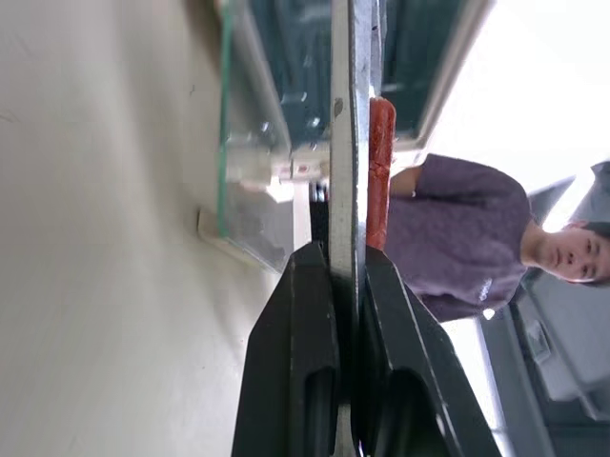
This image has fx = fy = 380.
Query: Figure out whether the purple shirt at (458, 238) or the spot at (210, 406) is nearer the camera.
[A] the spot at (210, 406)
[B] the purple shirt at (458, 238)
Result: [A] the spot at (210, 406)
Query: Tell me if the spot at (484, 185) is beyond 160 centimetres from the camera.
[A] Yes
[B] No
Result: [B] No
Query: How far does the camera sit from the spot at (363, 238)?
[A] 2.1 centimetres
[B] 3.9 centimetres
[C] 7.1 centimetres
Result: [C] 7.1 centimetres
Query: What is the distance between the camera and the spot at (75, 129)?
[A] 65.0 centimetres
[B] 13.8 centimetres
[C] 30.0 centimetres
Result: [B] 13.8 centimetres
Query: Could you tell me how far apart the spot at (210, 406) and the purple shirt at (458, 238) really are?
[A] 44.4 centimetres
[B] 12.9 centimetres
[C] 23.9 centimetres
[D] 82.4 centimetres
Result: [D] 82.4 centimetres
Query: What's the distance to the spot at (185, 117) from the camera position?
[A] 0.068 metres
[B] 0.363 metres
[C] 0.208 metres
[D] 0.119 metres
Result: [C] 0.208 metres
